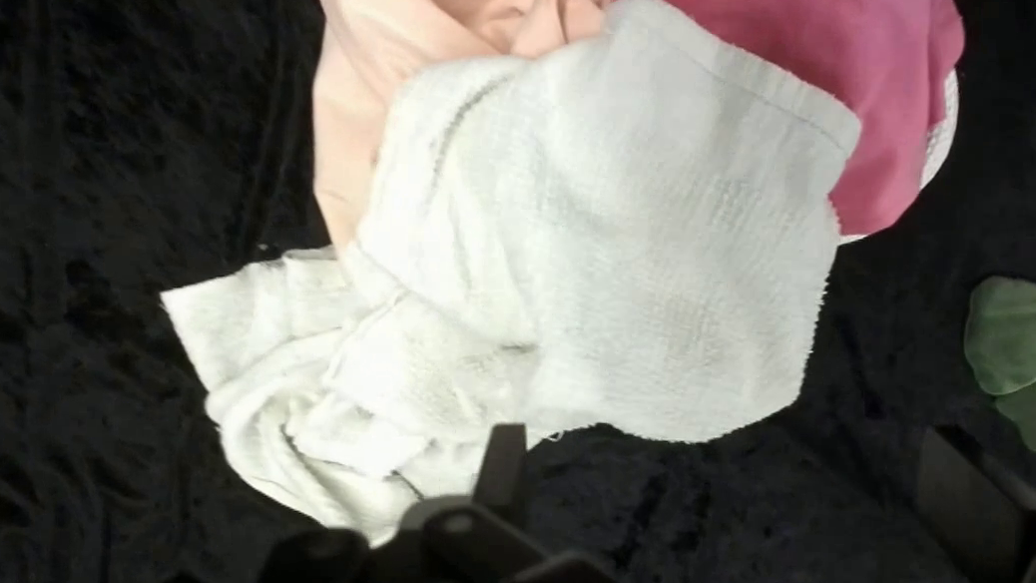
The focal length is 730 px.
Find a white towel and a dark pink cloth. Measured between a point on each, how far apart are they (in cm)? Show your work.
White towel: pixel (586, 262), depth ≈ 31.6 cm
Dark pink cloth: pixel (865, 39), depth ≈ 30.0 cm
Gap across the image ≈ 14.5 cm
Depth gap = 31.6 - 30.0 = 1.6 cm
Total distance = √(gap across the image² + depth gap²) = √(14.5² + 1.6²) = 14.6 cm
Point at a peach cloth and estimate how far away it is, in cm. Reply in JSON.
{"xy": [399, 27], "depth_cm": 34.0}
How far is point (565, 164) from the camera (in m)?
0.305
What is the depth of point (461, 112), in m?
0.321
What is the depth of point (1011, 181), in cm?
38.7
